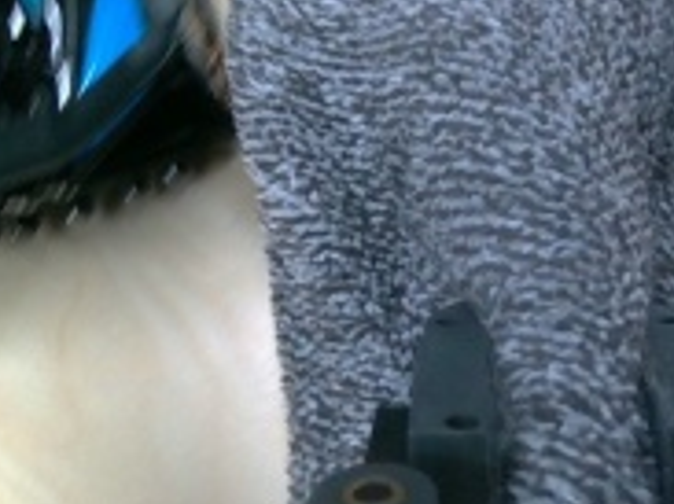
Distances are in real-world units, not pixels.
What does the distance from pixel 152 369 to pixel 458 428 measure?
8.7 centimetres

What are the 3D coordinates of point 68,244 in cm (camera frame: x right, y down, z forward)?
(-5.0, -0.1, 16.6)

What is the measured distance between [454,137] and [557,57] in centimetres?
1.6

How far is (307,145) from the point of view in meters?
0.115

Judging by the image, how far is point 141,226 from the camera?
0.535 ft

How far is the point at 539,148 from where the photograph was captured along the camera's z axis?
0.091m

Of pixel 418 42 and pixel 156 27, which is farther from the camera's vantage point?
pixel 156 27

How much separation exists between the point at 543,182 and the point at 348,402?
35 millimetres

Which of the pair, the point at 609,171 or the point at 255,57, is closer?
the point at 609,171

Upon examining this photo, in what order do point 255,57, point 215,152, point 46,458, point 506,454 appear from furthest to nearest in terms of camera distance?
point 215,152, point 46,458, point 255,57, point 506,454

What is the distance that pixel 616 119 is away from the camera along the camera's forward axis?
9.1 cm

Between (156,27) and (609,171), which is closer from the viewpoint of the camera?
(609,171)

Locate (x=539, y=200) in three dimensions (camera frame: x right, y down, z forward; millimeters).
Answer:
(23, -6, 88)

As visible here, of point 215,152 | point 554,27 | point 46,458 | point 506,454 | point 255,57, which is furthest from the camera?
point 215,152

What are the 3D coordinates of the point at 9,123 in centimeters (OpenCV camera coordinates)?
(-5.1, -2.0, 14.2)

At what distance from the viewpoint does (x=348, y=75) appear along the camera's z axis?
0.113m

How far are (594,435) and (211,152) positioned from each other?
0.359 feet

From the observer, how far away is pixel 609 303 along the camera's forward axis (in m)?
0.082

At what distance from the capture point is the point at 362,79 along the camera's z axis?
111 millimetres

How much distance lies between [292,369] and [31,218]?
0.080 meters

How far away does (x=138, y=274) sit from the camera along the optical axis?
0.157 m

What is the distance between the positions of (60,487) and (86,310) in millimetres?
33

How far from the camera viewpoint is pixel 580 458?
0.074 metres
